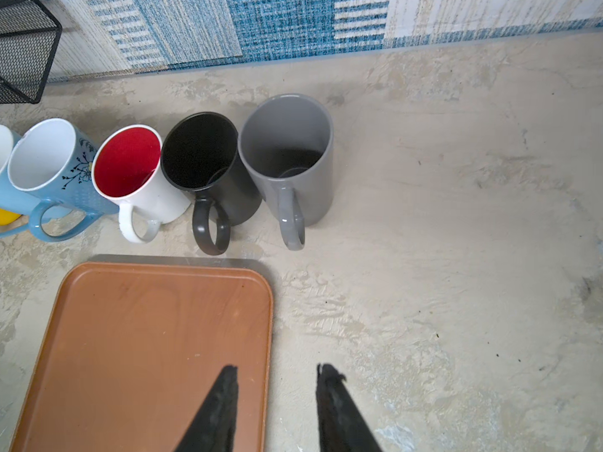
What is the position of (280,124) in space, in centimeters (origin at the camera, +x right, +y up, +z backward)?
(-2.2, 9.1, -27.0)

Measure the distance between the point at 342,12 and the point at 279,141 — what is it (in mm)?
219

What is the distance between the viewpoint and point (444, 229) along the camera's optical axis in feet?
1.021

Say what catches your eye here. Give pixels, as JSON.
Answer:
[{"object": "grey mug", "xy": [288, 162]}]

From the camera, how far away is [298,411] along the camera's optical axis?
0.271m

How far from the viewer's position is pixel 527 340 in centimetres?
27.3

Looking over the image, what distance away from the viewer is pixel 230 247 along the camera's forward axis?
32.9 centimetres

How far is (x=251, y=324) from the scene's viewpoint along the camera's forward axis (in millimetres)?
297

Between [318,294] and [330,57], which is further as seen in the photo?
[330,57]

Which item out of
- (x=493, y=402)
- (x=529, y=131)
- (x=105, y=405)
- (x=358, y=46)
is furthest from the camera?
(x=358, y=46)

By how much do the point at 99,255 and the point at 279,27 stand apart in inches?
15.01

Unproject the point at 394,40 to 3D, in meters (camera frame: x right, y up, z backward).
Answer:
(0.129, 0.247, -0.414)

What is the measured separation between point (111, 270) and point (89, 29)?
1.145 feet

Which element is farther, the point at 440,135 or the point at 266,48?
the point at 266,48

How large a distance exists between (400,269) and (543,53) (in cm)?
30.8

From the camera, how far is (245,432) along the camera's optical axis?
0.873ft

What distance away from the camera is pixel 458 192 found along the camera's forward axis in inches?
12.68

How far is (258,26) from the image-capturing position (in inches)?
15.66
